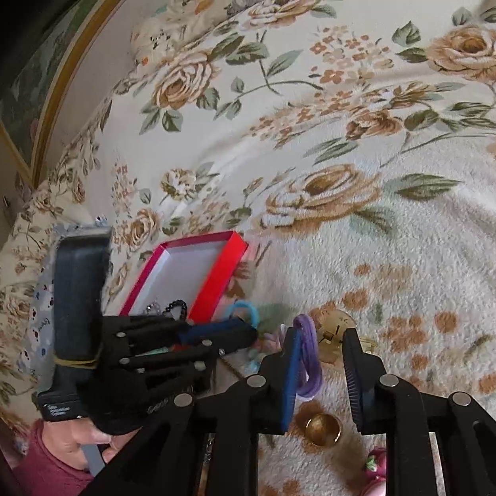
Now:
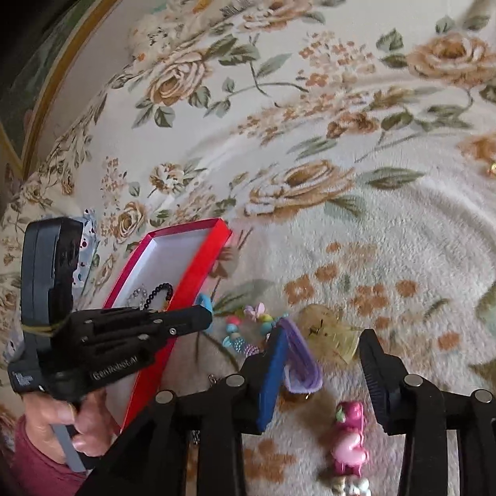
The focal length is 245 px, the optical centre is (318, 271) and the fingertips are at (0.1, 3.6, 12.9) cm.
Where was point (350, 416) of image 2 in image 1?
[382, 466]
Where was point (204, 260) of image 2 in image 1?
[219, 276]
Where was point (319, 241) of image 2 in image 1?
[345, 261]
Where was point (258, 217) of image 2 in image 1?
[275, 230]
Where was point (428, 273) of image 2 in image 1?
[469, 304]
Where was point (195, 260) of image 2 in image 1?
[209, 275]
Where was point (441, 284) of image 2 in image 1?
[484, 317]
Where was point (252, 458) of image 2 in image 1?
out of view
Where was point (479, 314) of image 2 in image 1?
out of view
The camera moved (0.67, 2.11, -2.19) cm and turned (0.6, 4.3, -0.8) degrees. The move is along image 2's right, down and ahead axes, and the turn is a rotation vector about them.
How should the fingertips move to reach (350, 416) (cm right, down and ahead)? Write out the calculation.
Match in image 1: (382, 466)
Lens distortion: too large to triangulate
Estimated depth ≈ 11.1 cm
Right of the camera ≈ 1.7 cm
Down from the camera ≈ 7.6 cm
Offset = (right, down, depth) − fingertips = (1.7, 7.6, 11.1) − (0.1, 3.6, 12.9) = (1.6, 4.0, -1.8) cm
Would closing now pinch that exact spot? no
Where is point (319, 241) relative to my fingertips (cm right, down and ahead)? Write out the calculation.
Match in image 1: (345, 261)
Lens distortion: small
Without the rotation = (345, 261) rotated by (-0.6, -4.3, 0.8) degrees = (327, 264)
Parallax in y = 264 − 241 = 23 px
Pixels from centre = 264 − 271 = -7 px
Depth = (focal length × move down − pixels from centre × move ahead) / parallax = (245 × 2.11 − (-7) × (-2.19)) / 23 = (516.95 − 15.33) / 23 = 501.62 / 23 = 21.8 cm
Right of the camera = (x − centre x) × depth / focal length = (319 − 318) × 21.8 / 245 = 0.1 cm
Down from the camera = (y − centre y) × depth / focal length = (241 − 271) × 21.8 / 245 = -2.7 cm
Offset = (right, down, depth) − fingertips = (0.1, -2.7, 21.8) − (0.1, 3.6, 12.9) = (0.0, -6.3, 8.9) cm
Would closing now pinch that exact spot? no
